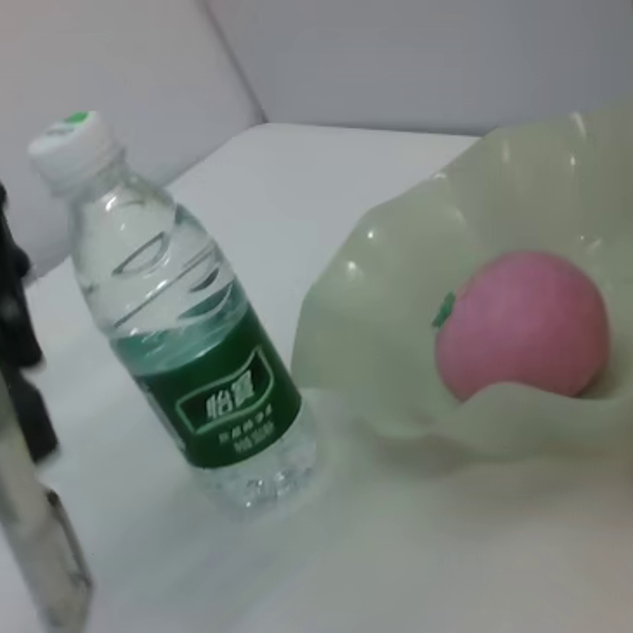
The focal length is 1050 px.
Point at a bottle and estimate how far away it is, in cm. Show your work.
Position in the image: (170, 304)
Edge pixels: (58, 123), (285, 494)
Size in the image = √((285 − 58)² + (494 − 123)²) = 435 px
Physical size ≈ 17.7 cm
Depth = focal length × physical size / size in the image = 1050 × 17.7 / 435 = 42.7 cm
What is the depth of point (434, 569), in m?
0.381
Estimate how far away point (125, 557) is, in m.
0.479
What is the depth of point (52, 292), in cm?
79.9
